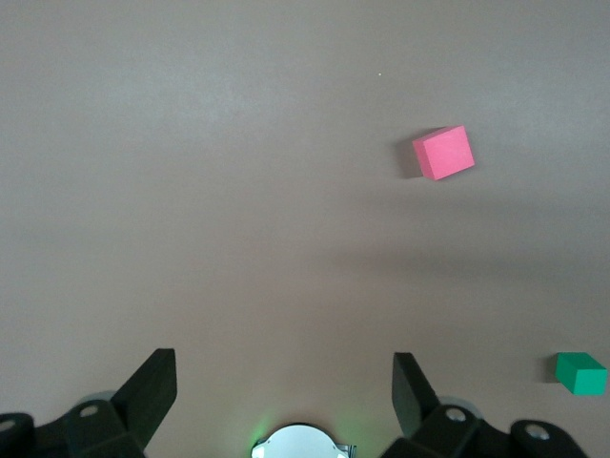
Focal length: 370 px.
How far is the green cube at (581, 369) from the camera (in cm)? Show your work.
True size ~ 6.9 cm
Edges: (581, 353), (581, 395)
Size in the image = 395 - 353 = 42 px
Distance = focal length * true size / size in the image = 370 * 6.9 / 42 = 60.8 cm
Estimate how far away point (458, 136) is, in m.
0.513
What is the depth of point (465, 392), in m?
0.679
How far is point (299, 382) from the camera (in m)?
0.684
